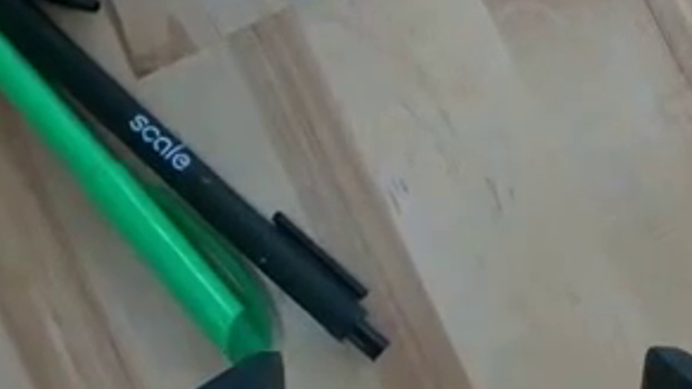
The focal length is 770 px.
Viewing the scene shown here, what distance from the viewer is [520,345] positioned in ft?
0.599

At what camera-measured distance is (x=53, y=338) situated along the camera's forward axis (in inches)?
7.70

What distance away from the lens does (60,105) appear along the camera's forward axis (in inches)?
7.89

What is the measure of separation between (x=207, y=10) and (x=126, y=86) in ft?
0.092

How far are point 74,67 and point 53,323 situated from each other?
0.064m

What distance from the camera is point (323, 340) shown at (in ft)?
0.617

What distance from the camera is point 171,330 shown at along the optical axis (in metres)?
0.193

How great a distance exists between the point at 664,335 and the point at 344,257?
80mm

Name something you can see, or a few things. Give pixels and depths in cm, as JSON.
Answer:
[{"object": "green pen", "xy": [72, 136], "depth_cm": 19.7}]

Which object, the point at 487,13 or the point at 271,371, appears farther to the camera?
the point at 487,13

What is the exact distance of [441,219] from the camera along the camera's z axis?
190mm

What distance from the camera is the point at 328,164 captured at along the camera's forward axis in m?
0.195

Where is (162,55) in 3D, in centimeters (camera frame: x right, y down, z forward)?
(-4.6, -3.5, 20.4)

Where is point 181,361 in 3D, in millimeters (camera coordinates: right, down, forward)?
(-40, 41, 191)

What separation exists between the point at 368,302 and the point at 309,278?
0.62 inches

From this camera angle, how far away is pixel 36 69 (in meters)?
0.205

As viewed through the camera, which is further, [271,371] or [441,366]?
[441,366]

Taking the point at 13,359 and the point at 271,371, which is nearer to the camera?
the point at 271,371
